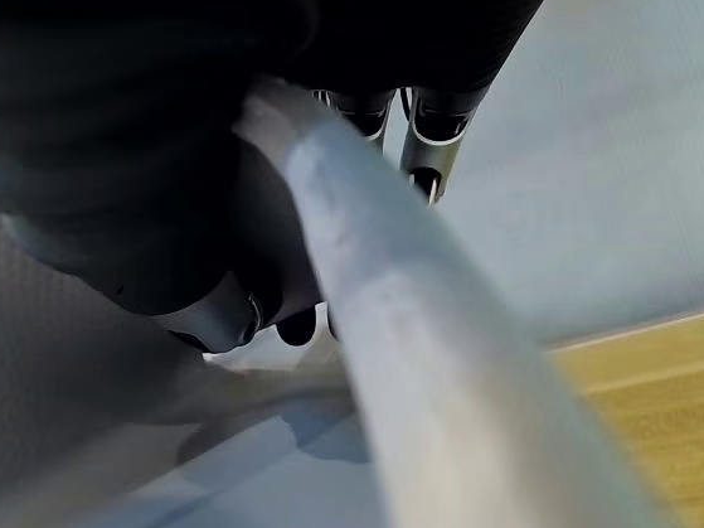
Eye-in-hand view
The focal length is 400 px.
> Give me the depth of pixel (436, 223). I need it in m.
0.063 meters.
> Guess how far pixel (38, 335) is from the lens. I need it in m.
0.089 meters.
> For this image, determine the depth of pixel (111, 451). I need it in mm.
110 millimeters.
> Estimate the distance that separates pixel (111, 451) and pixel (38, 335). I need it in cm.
4.4 centimeters.
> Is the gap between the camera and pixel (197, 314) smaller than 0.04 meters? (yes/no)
No.
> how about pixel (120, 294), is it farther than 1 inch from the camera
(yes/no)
Yes.
